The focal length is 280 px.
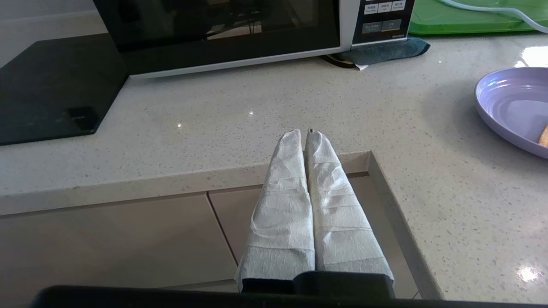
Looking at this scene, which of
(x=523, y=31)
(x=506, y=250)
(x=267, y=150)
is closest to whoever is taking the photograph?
(x=506, y=250)

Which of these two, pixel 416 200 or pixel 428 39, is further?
pixel 428 39

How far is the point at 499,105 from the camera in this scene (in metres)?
0.368

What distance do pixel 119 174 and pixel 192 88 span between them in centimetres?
19.6

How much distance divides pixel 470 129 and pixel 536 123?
8.3 cm

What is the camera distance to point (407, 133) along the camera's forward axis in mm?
354

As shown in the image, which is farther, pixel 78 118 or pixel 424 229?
pixel 78 118

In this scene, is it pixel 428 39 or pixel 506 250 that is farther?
pixel 428 39

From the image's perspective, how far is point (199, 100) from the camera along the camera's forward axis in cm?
45.2

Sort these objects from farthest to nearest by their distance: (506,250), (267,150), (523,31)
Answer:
(523,31) → (267,150) → (506,250)

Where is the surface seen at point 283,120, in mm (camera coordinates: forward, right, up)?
(397, 13, 51)

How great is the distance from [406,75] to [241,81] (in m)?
0.274

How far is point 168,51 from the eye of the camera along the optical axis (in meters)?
0.440

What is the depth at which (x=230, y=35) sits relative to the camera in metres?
0.431

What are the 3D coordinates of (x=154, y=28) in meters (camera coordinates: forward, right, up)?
(0.414, -0.183, 0.195)

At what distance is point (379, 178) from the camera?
325mm

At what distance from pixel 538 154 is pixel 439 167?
0.103 metres

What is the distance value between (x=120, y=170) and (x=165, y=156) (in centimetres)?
5.9

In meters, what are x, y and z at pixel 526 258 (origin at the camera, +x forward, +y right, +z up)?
(0.237, 0.220, -0.090)

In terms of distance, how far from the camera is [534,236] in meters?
0.249

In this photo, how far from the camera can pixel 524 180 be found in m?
0.290

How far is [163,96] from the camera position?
47.0 cm

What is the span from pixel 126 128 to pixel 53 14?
1.797 ft
